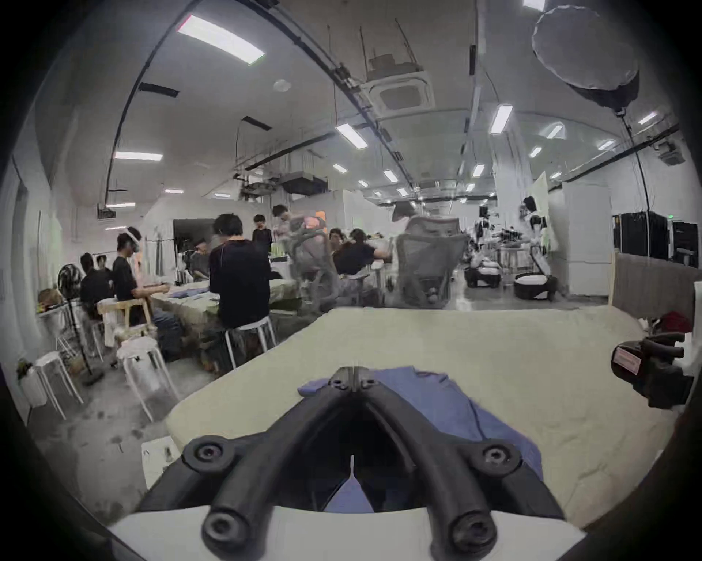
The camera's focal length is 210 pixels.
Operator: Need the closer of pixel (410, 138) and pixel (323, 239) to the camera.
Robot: Of pixel (410, 138) and pixel (323, 239), the camera is closer to pixel (323, 239).
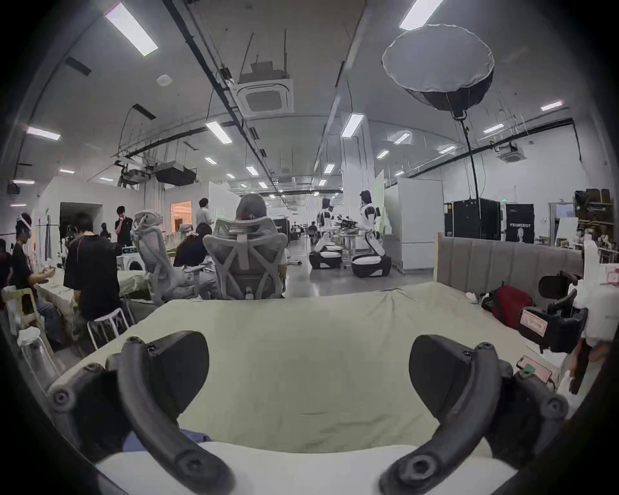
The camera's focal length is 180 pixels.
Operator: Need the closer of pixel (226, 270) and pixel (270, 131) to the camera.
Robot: Of pixel (226, 270) and pixel (270, 131), the camera is closer to pixel (226, 270).
